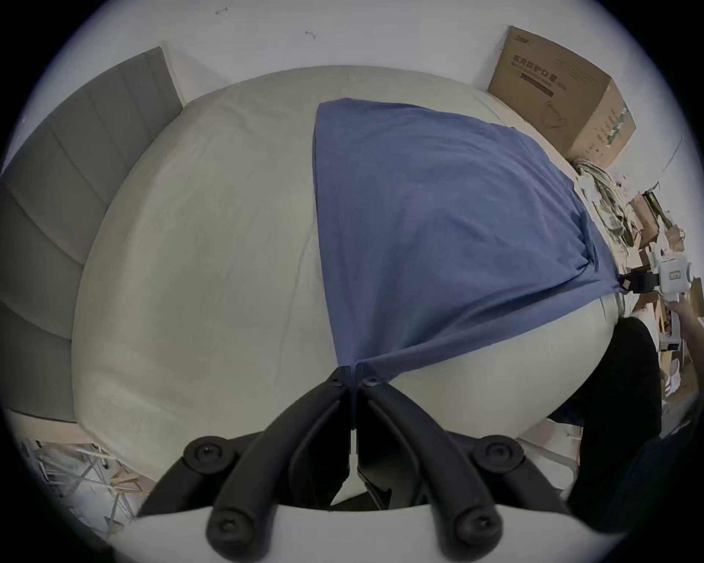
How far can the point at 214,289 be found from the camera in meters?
0.175

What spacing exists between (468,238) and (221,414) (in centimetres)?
30.3

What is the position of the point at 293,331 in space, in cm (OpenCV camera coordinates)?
(-4.8, 4.1, 16.4)

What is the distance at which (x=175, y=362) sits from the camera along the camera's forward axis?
14.6 centimetres

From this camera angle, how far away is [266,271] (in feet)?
0.601

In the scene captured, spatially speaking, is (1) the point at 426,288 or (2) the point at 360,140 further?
(2) the point at 360,140

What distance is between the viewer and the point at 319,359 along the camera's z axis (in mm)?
157

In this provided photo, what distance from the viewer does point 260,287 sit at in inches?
6.98

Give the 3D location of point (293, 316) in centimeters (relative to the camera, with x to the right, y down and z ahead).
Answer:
(-4.9, 2.9, 16.8)

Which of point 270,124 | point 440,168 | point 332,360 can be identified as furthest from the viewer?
point 270,124

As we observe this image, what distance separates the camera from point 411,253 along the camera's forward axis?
0.654ft

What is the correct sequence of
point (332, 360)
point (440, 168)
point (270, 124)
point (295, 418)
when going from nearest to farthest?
point (295, 418)
point (332, 360)
point (440, 168)
point (270, 124)

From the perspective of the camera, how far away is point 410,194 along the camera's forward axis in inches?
8.84

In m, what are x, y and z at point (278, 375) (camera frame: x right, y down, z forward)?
(-0.059, 0.075, 0.149)

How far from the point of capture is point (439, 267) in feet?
0.636

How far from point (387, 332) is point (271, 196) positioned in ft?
0.640

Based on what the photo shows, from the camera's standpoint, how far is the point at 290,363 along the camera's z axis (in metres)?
0.154

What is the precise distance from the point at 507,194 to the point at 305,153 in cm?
30.8

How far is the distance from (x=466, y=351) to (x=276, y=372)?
169mm

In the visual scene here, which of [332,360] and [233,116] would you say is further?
[233,116]

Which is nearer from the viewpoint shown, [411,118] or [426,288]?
[426,288]

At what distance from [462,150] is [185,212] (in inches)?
17.36

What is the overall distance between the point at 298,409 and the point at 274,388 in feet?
0.317
